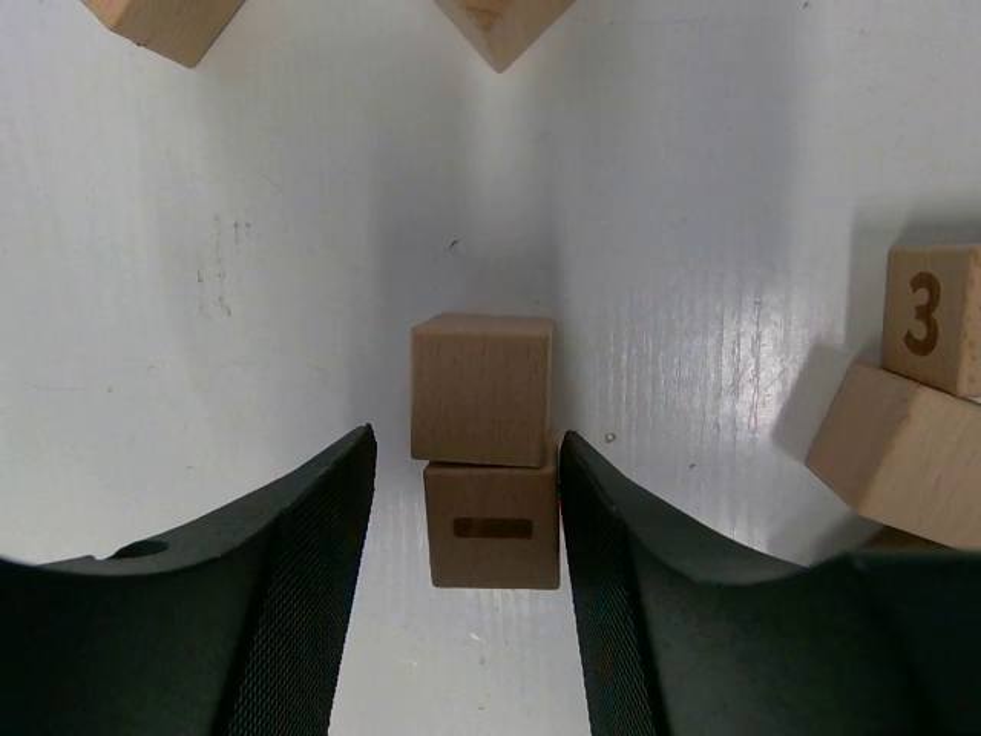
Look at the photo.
<question>How wide should I open the fingers to get around the dash-marked wood block? Give it in cm. A rough figure will do.</question>
<answer>3</answer>
<question>Depth estimate for the dash-marked wood block, please. Give it in cm. A rough figure will do.</question>
<answer>13</answer>
